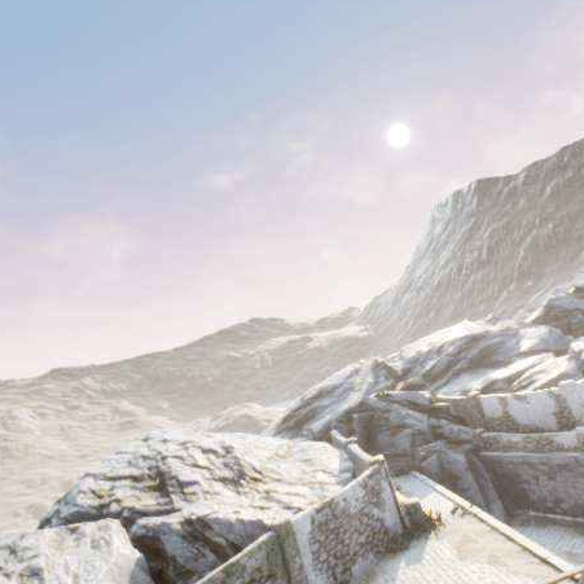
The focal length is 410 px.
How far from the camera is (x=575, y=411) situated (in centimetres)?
2256

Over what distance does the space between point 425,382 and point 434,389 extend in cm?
128

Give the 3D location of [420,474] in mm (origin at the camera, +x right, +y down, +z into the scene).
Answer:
(7571, 10721, 25817)

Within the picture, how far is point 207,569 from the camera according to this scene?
1585cm

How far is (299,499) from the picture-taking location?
21.5 metres

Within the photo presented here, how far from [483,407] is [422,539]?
1141cm

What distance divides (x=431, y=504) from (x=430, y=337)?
25330mm

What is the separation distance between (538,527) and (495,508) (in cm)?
207

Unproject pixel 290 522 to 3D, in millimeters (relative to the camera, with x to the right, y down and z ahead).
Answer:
(-67, 8234, 15774)

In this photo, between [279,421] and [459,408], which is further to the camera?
[279,421]

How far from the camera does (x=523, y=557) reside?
15.0 meters

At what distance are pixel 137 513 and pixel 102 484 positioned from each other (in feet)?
12.2

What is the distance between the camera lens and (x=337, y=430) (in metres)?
31.6

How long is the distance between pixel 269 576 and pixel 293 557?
101 cm

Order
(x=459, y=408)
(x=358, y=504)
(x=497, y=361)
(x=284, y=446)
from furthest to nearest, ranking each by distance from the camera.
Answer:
1. (x=497, y=361)
2. (x=284, y=446)
3. (x=459, y=408)
4. (x=358, y=504)

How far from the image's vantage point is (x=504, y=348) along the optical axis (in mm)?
37474

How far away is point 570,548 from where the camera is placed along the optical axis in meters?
20.6

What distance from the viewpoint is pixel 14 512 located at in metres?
83.1

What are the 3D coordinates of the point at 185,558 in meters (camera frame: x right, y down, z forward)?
(-3.90, 9.67, 16.06)

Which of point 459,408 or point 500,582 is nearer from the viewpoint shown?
point 500,582

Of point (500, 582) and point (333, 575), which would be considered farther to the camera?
point (333, 575)

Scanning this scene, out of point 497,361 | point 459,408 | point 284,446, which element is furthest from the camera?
point 497,361

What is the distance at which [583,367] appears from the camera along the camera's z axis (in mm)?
28426
